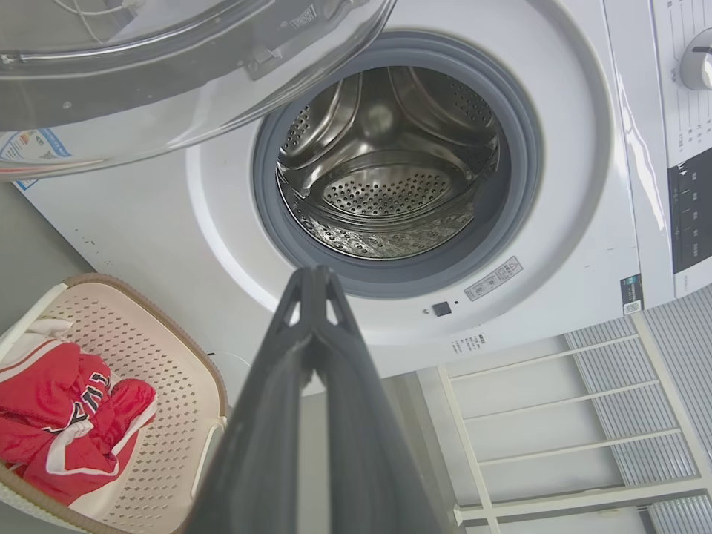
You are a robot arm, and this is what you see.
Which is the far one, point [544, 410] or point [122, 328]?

point [544, 410]

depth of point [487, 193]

approximately 49.1 centimetres

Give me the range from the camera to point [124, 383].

approximately 48.5 centimetres

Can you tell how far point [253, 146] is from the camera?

approximately 43.1 centimetres

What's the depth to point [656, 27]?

approximately 34.5 centimetres

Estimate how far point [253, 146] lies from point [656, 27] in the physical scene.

approximately 42.5 centimetres

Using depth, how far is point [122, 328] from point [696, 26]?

approximately 73.7 centimetres

